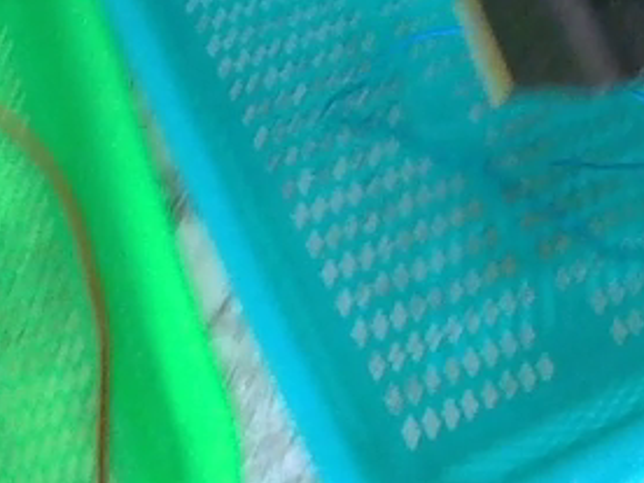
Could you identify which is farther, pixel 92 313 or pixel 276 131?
pixel 276 131

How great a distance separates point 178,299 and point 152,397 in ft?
0.150

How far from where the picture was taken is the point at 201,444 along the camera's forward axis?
27.5 cm

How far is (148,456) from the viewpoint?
14.05 inches

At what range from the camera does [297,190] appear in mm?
417

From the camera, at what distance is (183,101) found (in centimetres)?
31.6

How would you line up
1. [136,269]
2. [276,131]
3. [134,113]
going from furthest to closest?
[276,131] → [134,113] → [136,269]

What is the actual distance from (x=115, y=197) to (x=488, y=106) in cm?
20.3

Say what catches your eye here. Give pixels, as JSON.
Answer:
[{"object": "red cable", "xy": [101, 386]}]

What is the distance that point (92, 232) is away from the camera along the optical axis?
1.303 ft

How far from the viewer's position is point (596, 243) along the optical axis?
408 mm

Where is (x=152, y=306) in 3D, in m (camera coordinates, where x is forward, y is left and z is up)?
(0.295, 0.054, -0.020)

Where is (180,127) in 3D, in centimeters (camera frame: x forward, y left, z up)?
(31.1, 4.9, 4.0)

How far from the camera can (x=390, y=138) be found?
43.0cm

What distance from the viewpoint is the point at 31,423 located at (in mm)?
370

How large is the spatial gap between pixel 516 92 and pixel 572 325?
178 millimetres

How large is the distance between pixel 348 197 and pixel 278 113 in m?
0.056

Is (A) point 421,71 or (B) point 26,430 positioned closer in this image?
(B) point 26,430
